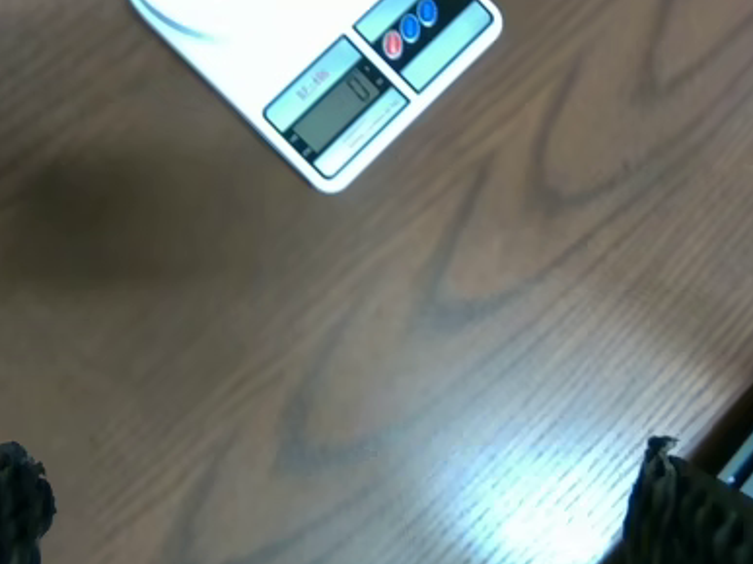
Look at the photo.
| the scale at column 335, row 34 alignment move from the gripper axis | left: 5 mm, up: 33 mm |
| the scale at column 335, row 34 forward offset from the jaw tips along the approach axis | 312 mm |
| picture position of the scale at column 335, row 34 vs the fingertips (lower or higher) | higher |
